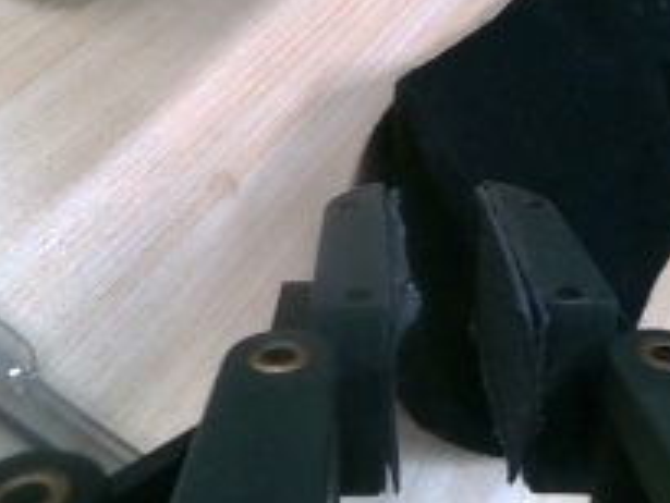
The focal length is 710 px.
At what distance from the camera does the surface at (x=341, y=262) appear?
approx. 0.087 metres
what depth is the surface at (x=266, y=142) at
approx. 0.150 metres
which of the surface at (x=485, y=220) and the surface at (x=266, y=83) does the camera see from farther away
the surface at (x=266, y=83)
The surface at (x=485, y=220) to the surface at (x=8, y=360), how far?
approx. 0.076 metres
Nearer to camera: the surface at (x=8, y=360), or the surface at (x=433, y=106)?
the surface at (x=8, y=360)
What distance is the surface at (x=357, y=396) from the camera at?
approx. 0.078 metres
